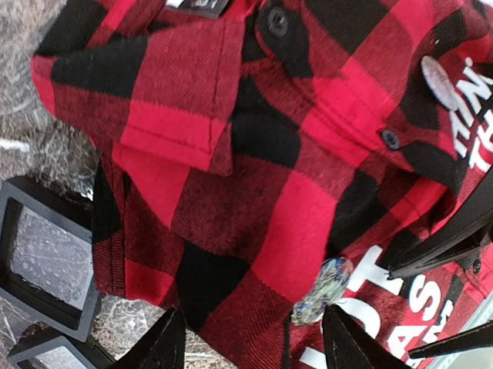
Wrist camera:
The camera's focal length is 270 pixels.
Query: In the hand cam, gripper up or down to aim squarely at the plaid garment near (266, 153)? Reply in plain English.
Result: For the jaws to point directly at the plaid garment, the camera frame direction is up.
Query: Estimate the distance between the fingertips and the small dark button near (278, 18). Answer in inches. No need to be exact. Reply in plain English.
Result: The distance from the fingertips to the small dark button near (278, 18) is 5 inches.
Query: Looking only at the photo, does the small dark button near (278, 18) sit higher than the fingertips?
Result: Yep.
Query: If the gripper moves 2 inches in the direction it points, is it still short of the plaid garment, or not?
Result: Nope
